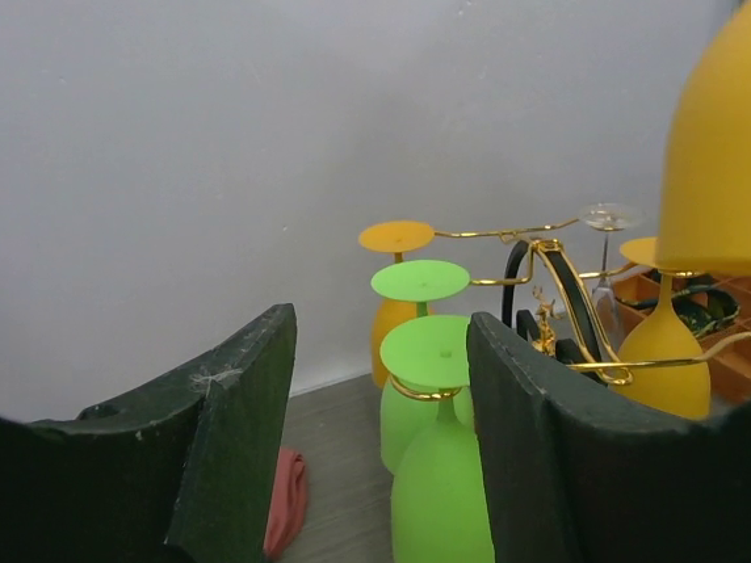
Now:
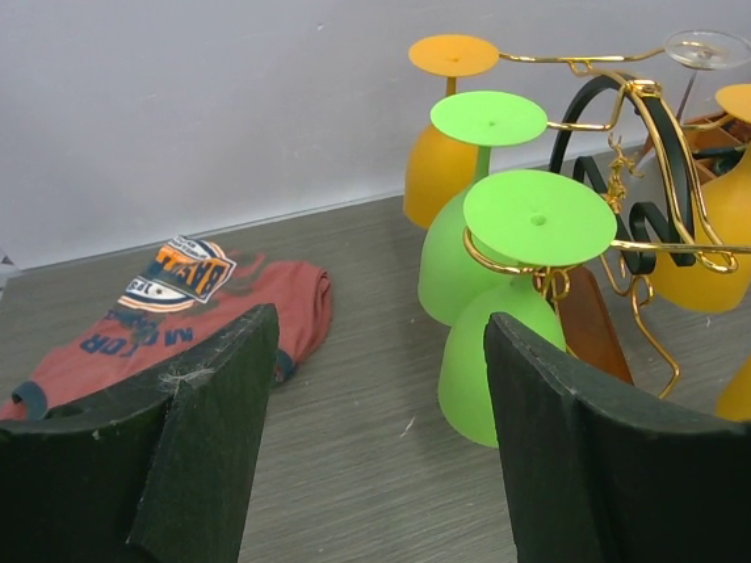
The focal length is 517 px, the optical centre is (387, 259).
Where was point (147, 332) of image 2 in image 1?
hidden
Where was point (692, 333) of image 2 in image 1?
hidden
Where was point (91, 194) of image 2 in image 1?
[63, 397]
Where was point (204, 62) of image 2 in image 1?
[181, 265]
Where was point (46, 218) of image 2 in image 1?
hidden
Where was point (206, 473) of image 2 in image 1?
on the gripper
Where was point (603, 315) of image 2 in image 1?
hidden
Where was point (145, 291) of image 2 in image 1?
hidden
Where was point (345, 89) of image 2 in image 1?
[310, 278]
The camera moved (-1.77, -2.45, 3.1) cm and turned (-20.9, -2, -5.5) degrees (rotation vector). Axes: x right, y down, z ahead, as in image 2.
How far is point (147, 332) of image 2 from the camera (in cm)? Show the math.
In image 1: hidden, so can't triangulate
Depth ≈ 54.6 cm
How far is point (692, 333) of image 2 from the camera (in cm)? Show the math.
In image 1: hidden, so can't triangulate
Depth ≈ 53.6 cm
